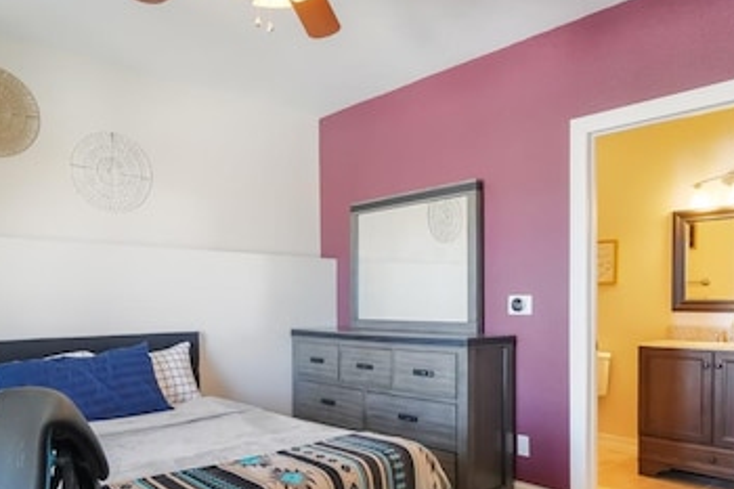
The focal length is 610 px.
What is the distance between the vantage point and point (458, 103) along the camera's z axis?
3946 mm

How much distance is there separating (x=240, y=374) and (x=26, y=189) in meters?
1.75

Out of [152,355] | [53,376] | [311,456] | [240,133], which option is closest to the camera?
[311,456]

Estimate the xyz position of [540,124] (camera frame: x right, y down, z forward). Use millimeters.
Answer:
(963, -655, 3494)

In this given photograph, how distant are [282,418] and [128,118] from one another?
223cm

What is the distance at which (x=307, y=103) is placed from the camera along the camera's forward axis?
15.5 ft

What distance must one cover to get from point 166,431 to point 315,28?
73.1 inches

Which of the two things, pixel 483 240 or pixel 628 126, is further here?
pixel 483 240

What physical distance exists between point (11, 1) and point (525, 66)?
269cm

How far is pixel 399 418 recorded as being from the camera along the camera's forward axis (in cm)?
354

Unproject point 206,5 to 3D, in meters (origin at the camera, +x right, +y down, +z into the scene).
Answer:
(-0.80, -1.18, 3.14)

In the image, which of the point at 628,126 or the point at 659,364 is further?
the point at 659,364

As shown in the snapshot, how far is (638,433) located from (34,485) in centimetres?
426

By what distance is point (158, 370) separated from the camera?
11.4ft

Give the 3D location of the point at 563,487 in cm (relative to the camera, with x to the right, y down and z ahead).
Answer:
(106, 132, 323)

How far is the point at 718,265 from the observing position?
14.3 ft

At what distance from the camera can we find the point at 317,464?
212 cm

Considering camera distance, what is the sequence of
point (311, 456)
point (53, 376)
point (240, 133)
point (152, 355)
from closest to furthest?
point (311, 456) < point (53, 376) < point (152, 355) < point (240, 133)

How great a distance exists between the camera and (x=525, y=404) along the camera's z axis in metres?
3.42

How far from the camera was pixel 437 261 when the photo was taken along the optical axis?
3.95 m

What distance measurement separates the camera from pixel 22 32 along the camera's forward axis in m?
3.43

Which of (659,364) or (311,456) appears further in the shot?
(659,364)

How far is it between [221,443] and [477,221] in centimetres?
204
